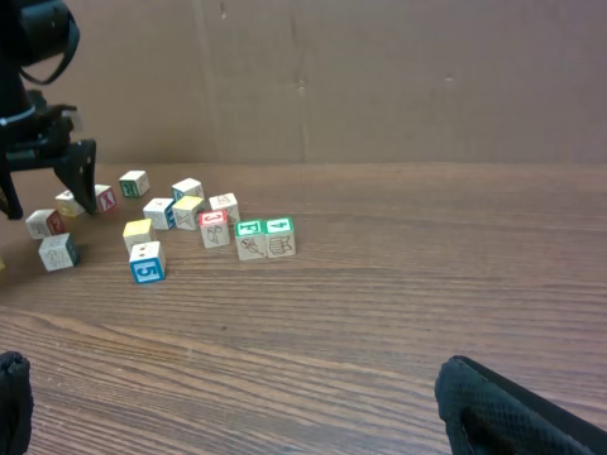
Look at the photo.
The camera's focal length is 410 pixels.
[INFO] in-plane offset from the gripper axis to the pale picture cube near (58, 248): 210 millimeters left, 142 millimeters down
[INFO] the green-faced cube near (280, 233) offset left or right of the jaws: 34 millimeters right
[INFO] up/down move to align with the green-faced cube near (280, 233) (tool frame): 110 millimeters down
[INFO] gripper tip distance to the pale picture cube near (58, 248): 419 millimeters
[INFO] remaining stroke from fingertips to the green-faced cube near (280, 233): 308 millimeters
